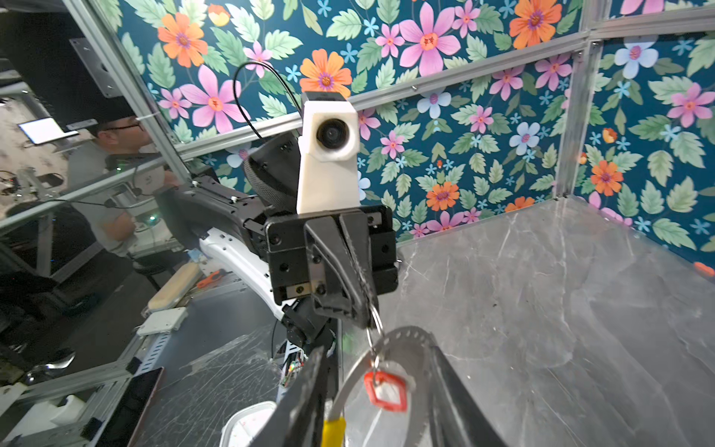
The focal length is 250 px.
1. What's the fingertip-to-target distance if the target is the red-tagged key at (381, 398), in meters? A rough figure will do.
about 0.03 m
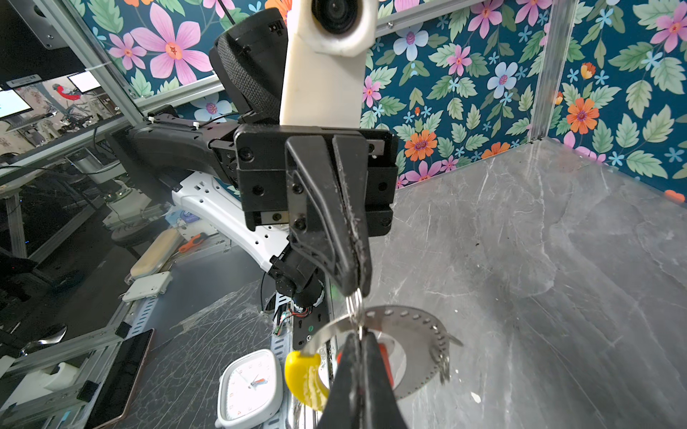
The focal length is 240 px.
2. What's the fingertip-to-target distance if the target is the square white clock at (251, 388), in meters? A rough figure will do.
about 0.40 m
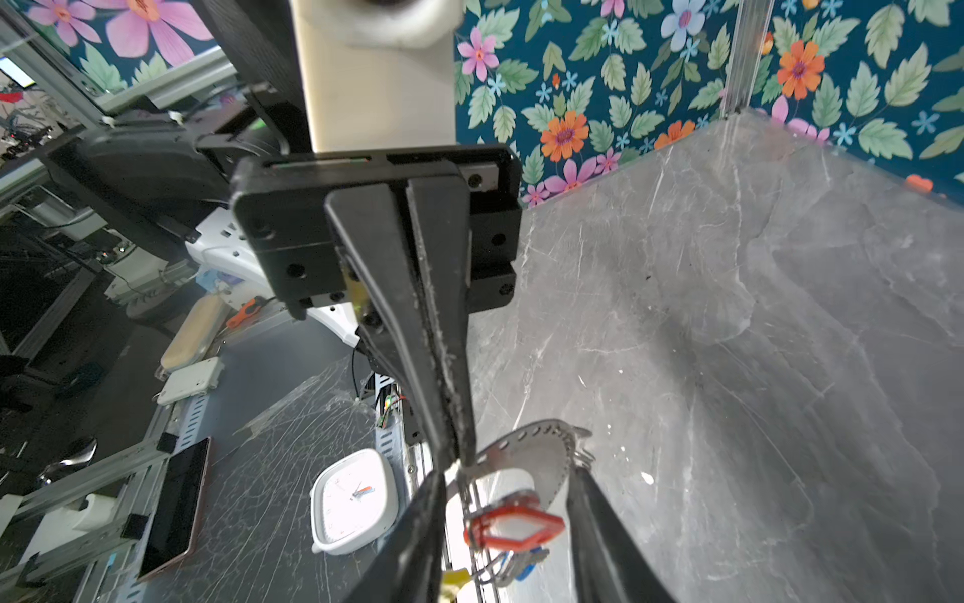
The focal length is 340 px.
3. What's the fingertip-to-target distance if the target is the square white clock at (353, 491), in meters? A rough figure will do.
about 0.40 m
